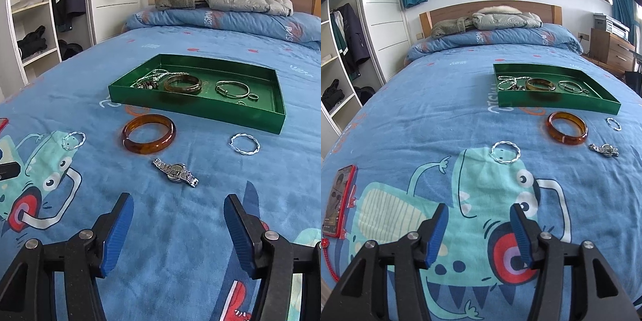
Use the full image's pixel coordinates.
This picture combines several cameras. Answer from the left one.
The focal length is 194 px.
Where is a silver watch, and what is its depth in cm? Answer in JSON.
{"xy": [175, 172], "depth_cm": 21.3}
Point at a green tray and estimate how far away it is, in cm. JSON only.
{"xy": [205, 105], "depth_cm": 27.9}
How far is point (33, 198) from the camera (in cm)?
19.7
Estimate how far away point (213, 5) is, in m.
1.008
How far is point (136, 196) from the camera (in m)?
0.199
